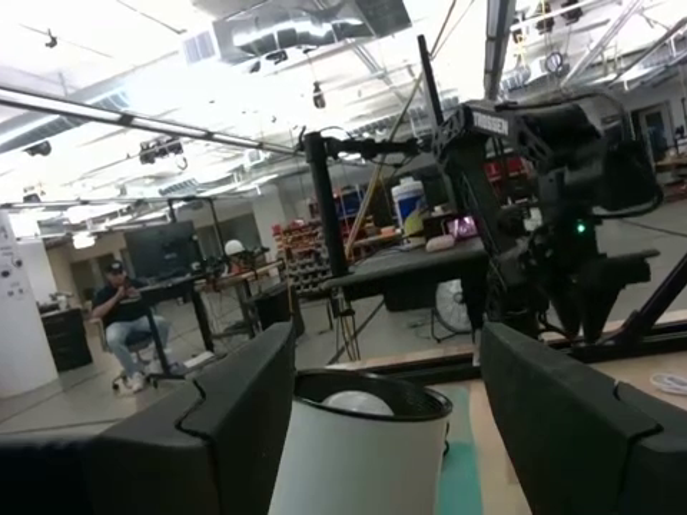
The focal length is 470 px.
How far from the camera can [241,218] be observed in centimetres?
497.5

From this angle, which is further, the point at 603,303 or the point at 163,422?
the point at 603,303

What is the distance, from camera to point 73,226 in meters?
4.95

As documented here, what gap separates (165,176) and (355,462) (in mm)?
5248

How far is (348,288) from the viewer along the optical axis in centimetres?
136.2

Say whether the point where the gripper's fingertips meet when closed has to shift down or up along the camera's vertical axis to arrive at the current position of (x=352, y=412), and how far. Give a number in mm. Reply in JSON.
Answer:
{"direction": "down", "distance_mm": 63}

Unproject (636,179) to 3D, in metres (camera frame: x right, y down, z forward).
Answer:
(0.276, -0.073, 0.431)

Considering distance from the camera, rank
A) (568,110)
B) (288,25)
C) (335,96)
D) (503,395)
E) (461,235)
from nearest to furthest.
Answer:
(503,395) < (568,110) < (461,235) < (288,25) < (335,96)

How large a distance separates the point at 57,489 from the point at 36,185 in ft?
18.81

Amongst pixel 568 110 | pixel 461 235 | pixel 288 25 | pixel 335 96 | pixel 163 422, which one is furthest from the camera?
pixel 335 96

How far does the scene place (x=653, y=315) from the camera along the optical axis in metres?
0.68

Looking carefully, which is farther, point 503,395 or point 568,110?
point 568,110

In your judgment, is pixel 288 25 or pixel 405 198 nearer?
pixel 405 198

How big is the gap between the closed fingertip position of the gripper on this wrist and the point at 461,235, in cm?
140.1

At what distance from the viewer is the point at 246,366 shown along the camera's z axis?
0.08m

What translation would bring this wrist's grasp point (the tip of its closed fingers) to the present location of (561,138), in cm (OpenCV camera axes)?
(23.0, -15.1, 39.8)

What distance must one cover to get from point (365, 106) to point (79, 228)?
3318 mm

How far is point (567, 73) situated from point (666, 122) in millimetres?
1171

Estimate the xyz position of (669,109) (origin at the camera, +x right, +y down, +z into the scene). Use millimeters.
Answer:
(3366, -1531, 4722)

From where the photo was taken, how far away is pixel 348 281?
1.35m

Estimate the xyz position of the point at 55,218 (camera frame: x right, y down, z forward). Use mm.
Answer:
(-3052, -416, 4898)

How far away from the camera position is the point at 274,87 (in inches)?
189.31

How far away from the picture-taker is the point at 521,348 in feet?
0.29

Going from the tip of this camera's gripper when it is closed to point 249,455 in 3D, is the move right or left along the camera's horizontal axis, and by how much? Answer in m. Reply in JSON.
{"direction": "left", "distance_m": 0.026}

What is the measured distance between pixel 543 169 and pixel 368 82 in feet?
15.27

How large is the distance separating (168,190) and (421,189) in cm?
393.8

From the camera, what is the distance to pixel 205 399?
0.220 ft
